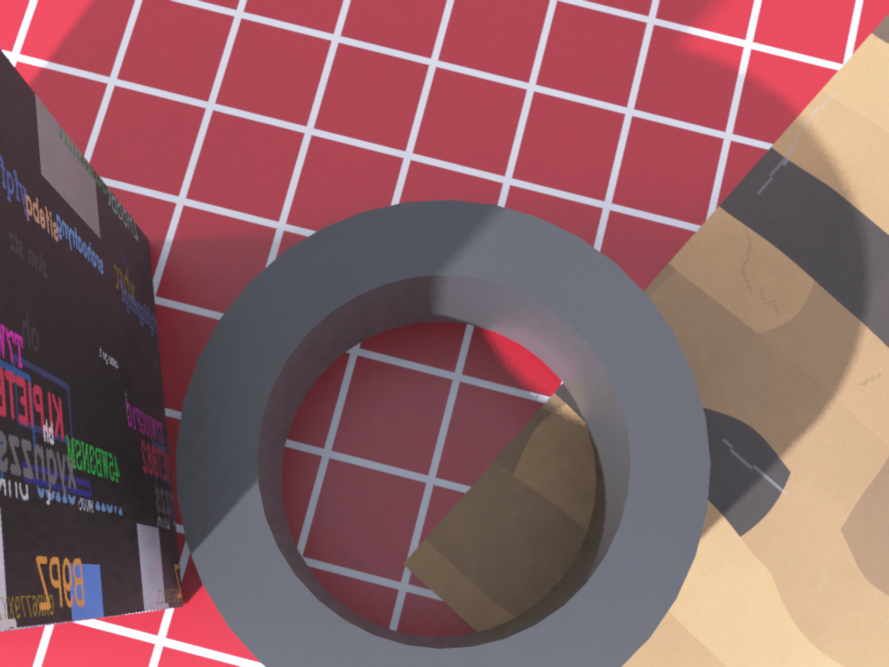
Query: Give me the range from the camera to pixel <103, 597>. Use mm. No need to be exact. Tell me briefly.
Result: Approximately 218 mm.
Query: distance from pixel <590, 435> to pixel <88, 597>? Use mm. No need to be exact. Answer in a sentence.
Result: The distance is about 134 mm.
Query: Tell me the distance between the camera and pixel <124, 174>. Use mm. No need to be exact. Tell me briefly.
Result: 313 mm, roughly.
Query: Say which is nearer to the lens: pixel <426, 350> or pixel <395, 288>. Tell me briefly.
Result: Looks like pixel <395, 288>.
Query: Which object, pixel <88, 597> or pixel <590, 435>, has more distance to the camera? Answer in a sentence.
Result: The more distant is pixel <590, 435>.
Query: How far from the camera would you say pixel <346, 307> is? Use mm. No need to be exact. Tell me briefly.
Result: Roughly 262 mm.
